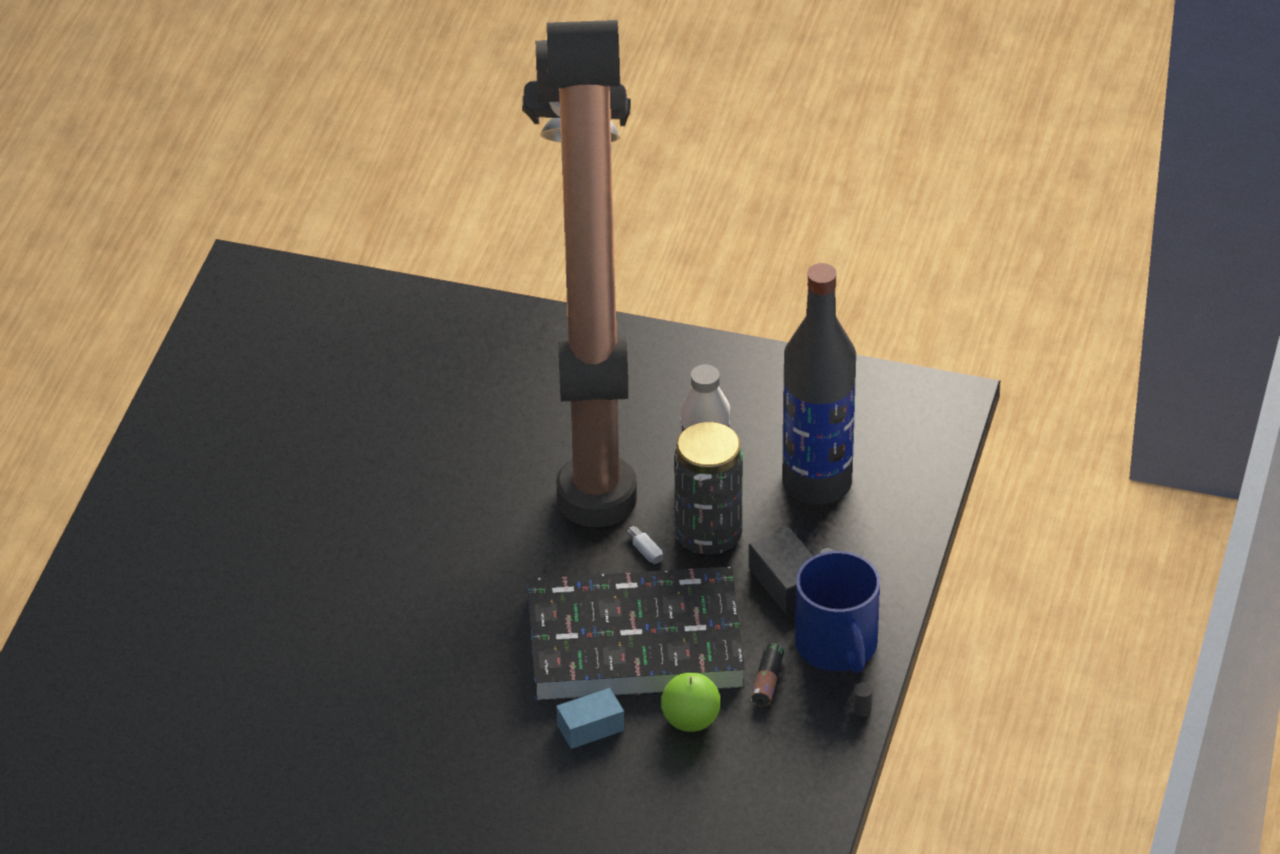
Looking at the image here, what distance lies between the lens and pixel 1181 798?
3.616 m

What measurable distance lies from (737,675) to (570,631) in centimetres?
18.0

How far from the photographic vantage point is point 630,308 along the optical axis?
6.020 meters

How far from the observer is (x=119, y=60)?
6.426 metres

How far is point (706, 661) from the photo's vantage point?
14.379 ft

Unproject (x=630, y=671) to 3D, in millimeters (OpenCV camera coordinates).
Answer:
(-10, 250, 4374)

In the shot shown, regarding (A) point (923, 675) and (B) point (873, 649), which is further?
(A) point (923, 675)

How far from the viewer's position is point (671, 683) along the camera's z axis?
14.220 feet

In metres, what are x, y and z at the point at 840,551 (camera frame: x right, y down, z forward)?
(0.206, 0.128, 4.407)

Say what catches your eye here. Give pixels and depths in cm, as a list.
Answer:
- book [633, 631]: 441.4 cm
- block [779, 565]: 446.4 cm

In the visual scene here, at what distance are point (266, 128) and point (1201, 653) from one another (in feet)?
9.347

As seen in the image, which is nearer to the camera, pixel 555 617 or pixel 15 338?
pixel 555 617

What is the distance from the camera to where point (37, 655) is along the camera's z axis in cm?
443.9

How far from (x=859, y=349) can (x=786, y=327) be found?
0.363 feet

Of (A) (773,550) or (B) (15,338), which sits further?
(B) (15,338)

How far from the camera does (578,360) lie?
14.508 ft

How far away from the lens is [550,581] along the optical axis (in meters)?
4.466

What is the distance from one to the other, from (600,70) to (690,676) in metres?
0.617
